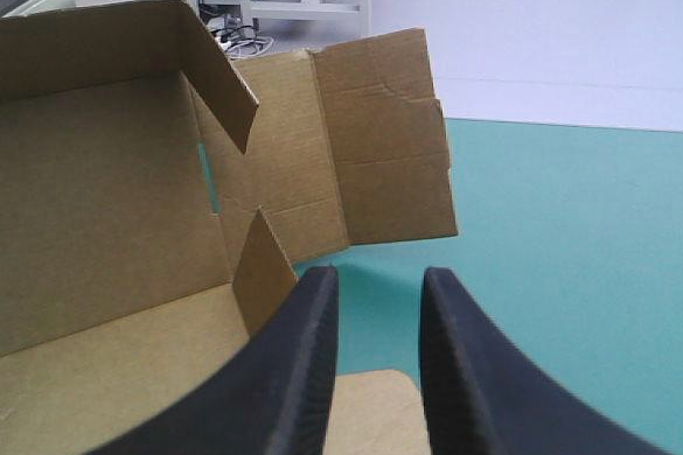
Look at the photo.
In the photo, the box near [154, 217] is found to the left of the gripper.
The box near [154, 217] has a depth from the camera of 45.6 centimeters.
